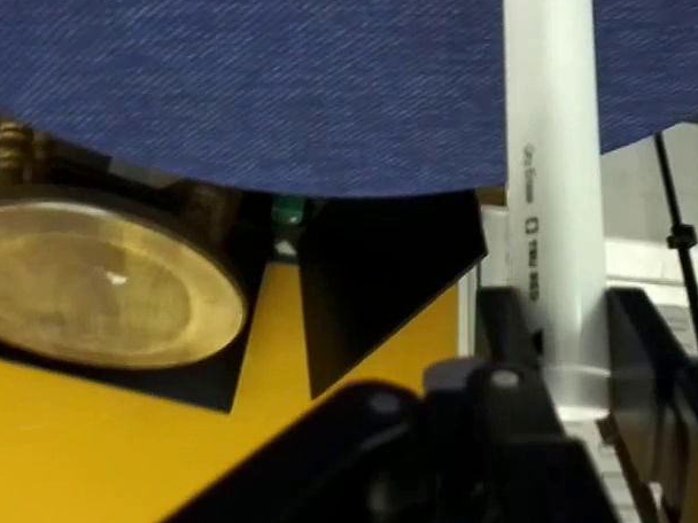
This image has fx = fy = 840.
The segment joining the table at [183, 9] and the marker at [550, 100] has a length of 31.3 cm.
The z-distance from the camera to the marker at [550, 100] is 17.3 cm.
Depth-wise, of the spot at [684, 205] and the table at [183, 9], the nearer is the table at [183, 9].
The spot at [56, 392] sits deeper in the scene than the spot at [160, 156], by 112.0 cm.
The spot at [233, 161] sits 54.3 cm from the camera.
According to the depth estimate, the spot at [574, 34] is 17.7 cm from the camera.
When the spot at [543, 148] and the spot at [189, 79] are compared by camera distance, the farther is the spot at [189, 79].
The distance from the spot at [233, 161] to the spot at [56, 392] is 126.2 cm.
